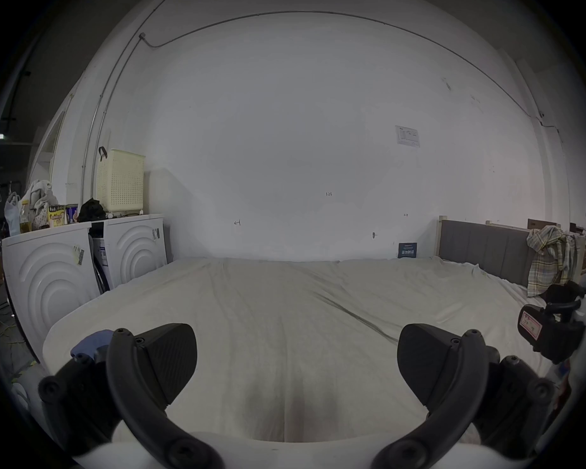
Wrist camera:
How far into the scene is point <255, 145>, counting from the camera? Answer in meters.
1.169m

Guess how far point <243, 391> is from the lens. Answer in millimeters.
255mm

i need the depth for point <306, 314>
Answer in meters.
0.545m

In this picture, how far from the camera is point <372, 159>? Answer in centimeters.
114.8cm

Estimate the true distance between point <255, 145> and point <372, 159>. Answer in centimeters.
84.2cm

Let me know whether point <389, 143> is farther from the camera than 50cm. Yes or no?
yes

